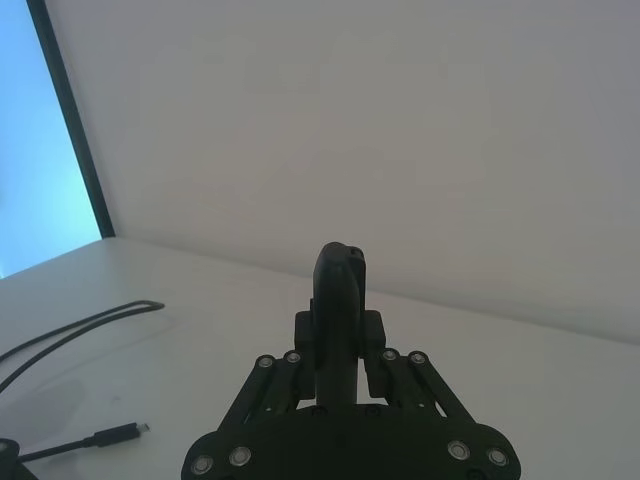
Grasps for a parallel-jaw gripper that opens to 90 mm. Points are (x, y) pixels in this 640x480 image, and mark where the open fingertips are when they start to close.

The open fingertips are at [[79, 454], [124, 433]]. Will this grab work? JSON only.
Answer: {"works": false, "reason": "finger_hits_object"}

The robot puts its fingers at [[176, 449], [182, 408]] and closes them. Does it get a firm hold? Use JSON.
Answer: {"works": false, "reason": "misses"}

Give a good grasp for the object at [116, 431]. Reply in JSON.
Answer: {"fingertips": [[100, 466], [117, 421]]}

